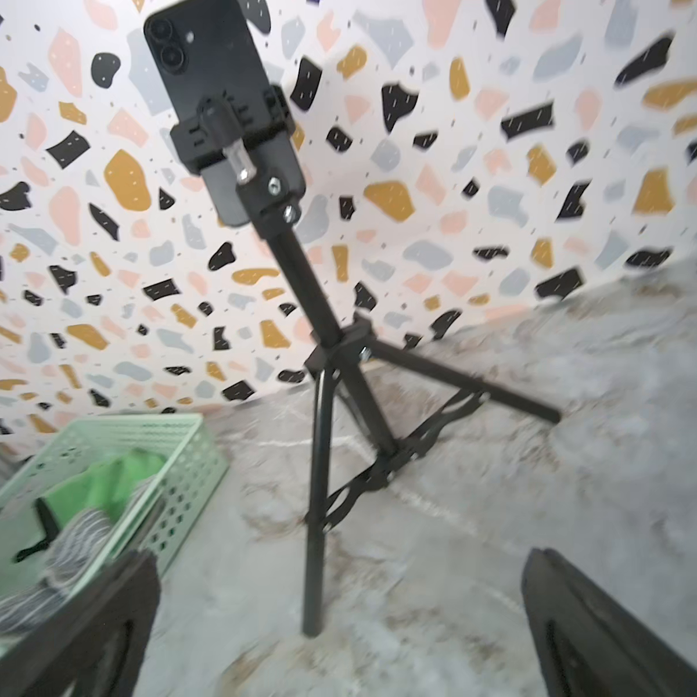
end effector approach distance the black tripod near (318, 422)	19 cm
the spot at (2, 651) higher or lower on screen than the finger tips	lower
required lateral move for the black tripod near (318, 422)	left
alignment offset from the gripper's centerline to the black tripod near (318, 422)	left 2 cm / down 10 cm
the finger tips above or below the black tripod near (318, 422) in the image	below
